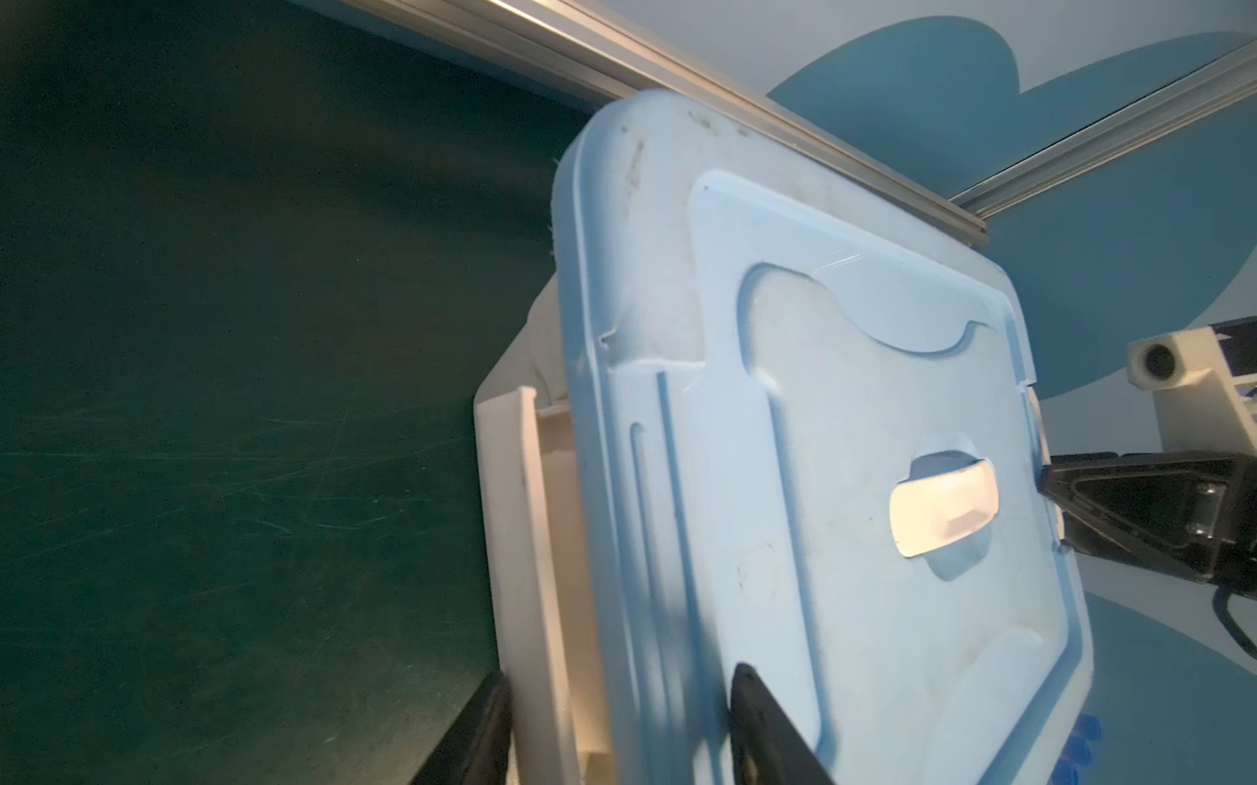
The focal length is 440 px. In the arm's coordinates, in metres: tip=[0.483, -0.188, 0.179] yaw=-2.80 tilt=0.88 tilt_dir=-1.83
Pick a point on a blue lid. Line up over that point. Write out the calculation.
Blue lid: at (796, 350)
Where the gripper would land: (617, 670)
Gap right in the image ≈ 0.055 m
Gap up in the image ≈ 0.075 m
Image right, in the arm's axes = (cos(yaw), sin(yaw)) = (cos(-2.80), sin(-2.80)) = (-0.942, -0.335)
Image up, in the arm's axes = (-sin(yaw), cos(yaw)) = (0.335, -0.942)
Move = gap right × image right + gap up × image up = 0.055 × (-0.942, -0.335) + 0.075 × (0.335, -0.942) = (-0.027, -0.089) m
Goal = tip + move = (0.483, -0.188) + (-0.027, -0.089) = (0.456, -0.277) m
Length of the move = √((-0.027)² + (-0.089)²) = 0.093 m
Lined up before the move (within 0.02 m)? 0.093 ≥ 0.02, so no
